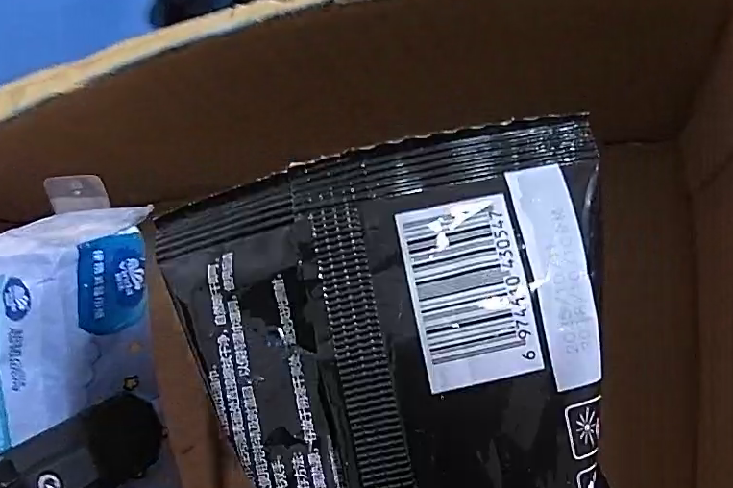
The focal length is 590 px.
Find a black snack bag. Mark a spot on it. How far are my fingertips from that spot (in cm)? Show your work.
Where the fingertips would meet: at (449, 486), depth ≈ 12.9 cm
Black snack bag: at (409, 370), depth ≈ 9.1 cm
Ahead = object depth - fingertip depth = 9.1 - 12.9 = -3.8 cm
Right of the fingertips ≈ -0.6 cm
Down from the fingertips ≈ -2.9 cm
Total distance = √(ahead² + right² + down²) = √((-3.8)² + (-0.6)² + (-2.9)²) = 4.8 cm
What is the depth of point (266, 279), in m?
0.091
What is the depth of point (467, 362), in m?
0.091
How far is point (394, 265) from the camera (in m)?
0.090
